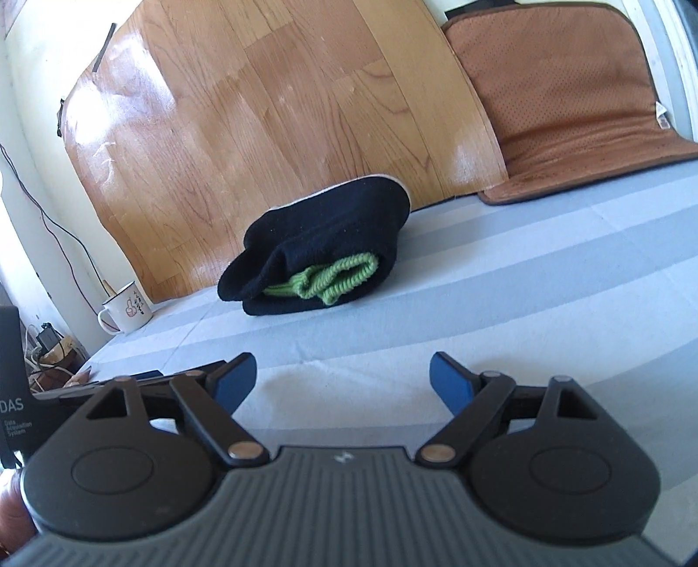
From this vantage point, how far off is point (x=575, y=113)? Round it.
About 0.29 m.

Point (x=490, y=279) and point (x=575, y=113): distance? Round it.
About 0.29 m.

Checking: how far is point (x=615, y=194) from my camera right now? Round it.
About 0.21 m.

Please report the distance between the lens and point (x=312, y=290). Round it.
About 0.24 m.

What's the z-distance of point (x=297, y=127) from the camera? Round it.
About 0.39 m.

